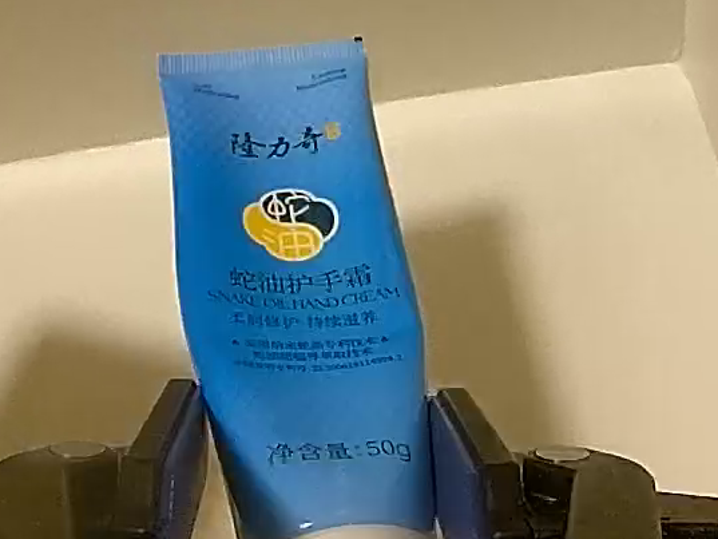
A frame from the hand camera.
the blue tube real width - 3.5 cm
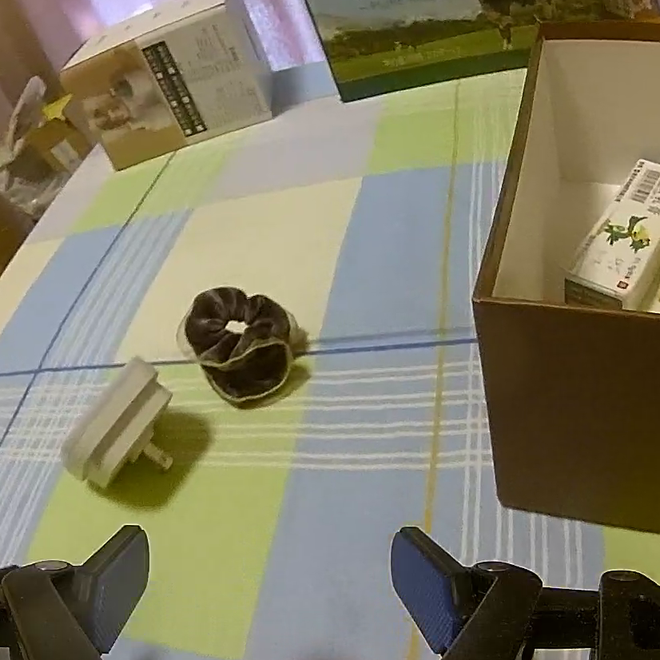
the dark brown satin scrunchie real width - 5.7 cm
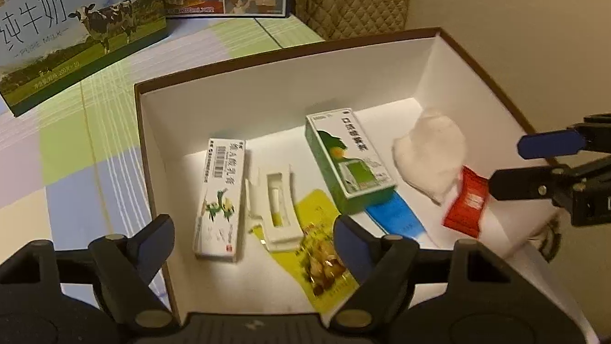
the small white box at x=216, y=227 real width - 3.9 cm
